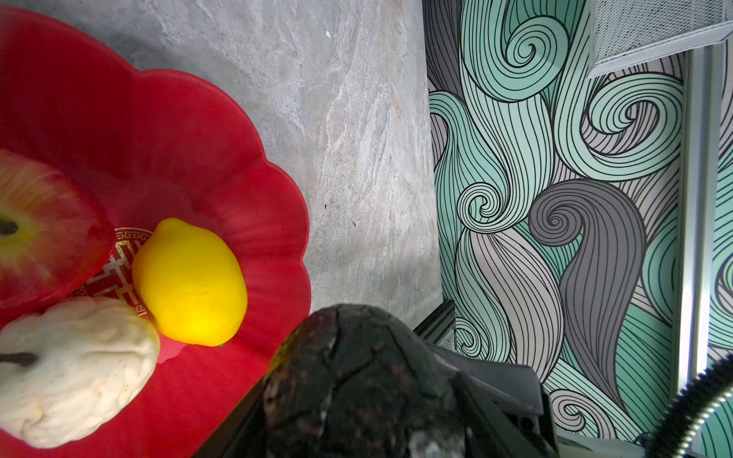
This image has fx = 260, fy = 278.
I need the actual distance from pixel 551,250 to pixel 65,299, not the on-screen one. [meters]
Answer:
About 0.698 meters.
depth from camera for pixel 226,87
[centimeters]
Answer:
Around 23.7 centimeters.
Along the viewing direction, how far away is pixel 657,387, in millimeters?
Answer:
I'd estimate 484 millimeters.
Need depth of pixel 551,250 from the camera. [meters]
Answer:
Approximately 0.549 meters.
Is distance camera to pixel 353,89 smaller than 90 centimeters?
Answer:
yep
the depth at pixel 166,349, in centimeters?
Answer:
Roughly 19.6 centimeters.
